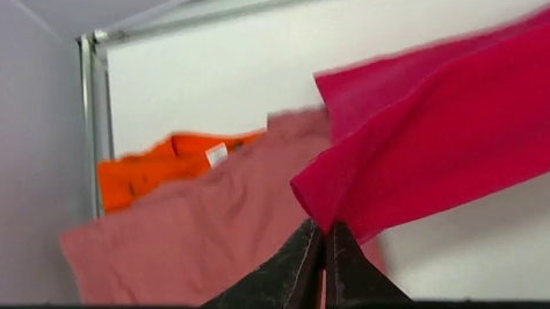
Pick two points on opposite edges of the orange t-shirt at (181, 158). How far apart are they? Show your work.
Real size ≈ 17.0 cm
Edge pixels: (99, 190), (247, 133)
Apparent size = √((247 - 99)² + (190 - 133)²) = 159 px
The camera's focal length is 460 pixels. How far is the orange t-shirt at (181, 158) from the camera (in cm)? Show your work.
Depth = focal length · real size / apparent size = 460 · 17.0 / 159 = 49.2 cm
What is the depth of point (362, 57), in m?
0.535
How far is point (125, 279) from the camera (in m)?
0.444
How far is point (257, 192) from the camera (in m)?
0.453
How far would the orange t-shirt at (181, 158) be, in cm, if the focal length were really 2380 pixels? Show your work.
Depth = focal length · real size / apparent size = 2380 · 17.0 / 159 = 254.5 cm
